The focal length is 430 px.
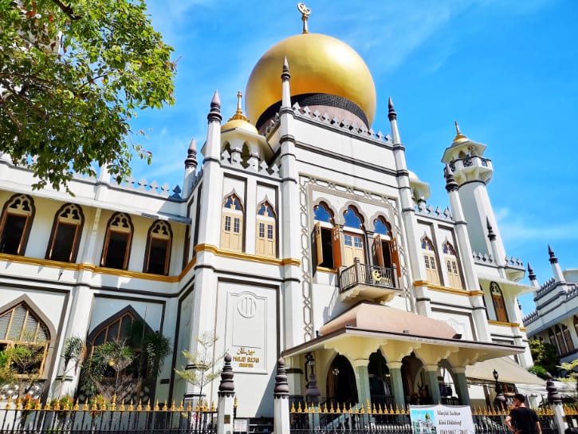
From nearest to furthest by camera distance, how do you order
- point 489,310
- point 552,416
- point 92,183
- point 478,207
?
point 552,416
point 92,183
point 489,310
point 478,207

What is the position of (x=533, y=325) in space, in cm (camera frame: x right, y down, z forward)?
(1678, 741, 2939)

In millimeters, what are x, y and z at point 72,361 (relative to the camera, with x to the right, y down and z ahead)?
(-5683, 3785, 11273)

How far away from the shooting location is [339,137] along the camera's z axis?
16219 mm

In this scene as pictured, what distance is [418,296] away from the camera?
582 inches

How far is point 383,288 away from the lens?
13.2m

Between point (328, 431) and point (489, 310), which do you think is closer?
point (328, 431)

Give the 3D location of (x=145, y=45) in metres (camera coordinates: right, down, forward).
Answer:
(-2.42, -2.88, 7.23)

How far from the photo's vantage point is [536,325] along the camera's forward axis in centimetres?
2905

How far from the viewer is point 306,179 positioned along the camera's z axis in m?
14.9

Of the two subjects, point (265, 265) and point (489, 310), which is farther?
point (489, 310)

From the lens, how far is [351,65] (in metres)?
18.8

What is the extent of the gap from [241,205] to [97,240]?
4.61 metres

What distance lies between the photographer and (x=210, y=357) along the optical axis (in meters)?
10.8

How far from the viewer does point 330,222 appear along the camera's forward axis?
1462 centimetres

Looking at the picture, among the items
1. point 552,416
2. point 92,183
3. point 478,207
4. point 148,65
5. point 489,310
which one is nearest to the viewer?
point 148,65

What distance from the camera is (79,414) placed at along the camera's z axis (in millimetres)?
11133

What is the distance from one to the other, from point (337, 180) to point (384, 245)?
2.88 meters

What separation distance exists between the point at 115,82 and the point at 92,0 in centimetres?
122

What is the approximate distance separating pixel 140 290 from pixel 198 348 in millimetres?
3515

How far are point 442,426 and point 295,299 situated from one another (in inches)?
204

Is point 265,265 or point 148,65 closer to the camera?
point 148,65

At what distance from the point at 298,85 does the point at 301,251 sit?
7879 mm
